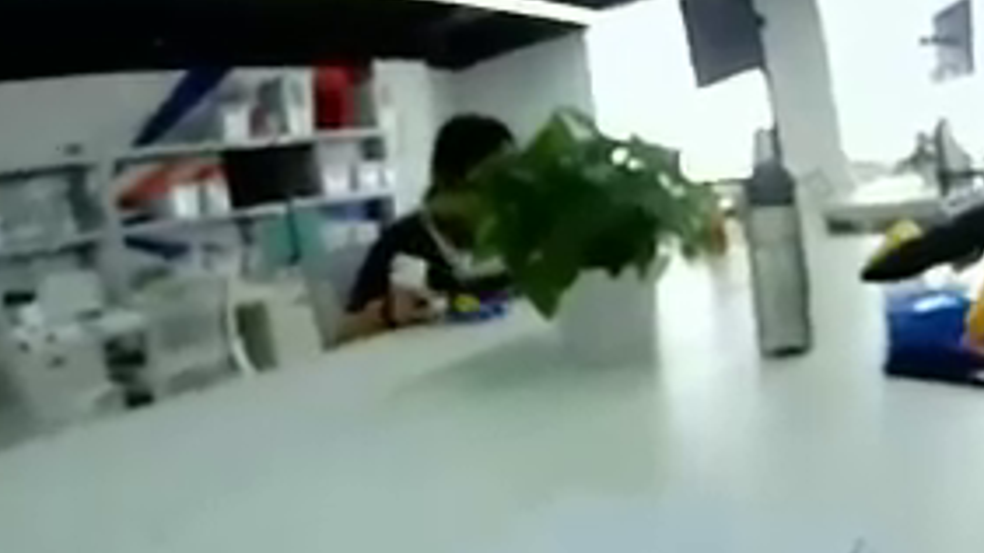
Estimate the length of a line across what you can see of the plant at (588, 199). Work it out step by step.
Physical size ~ 27.4 cm
Endpoints: (481, 247), (677, 161)
Apparent size = sqrt((677 - 481)**2 + (247 - 161)**2) = 214 px
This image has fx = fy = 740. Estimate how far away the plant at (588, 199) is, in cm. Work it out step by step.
Depth = focal length * physical size / apparent size = 740 * 27.4 / 214 = 94.7 cm
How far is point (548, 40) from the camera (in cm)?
629.2
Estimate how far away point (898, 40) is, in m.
4.52
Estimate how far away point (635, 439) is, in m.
0.68
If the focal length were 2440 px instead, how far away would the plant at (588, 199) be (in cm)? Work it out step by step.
Depth = focal length * physical size / apparent size = 2440 * 27.4 / 214 = 312.4 cm
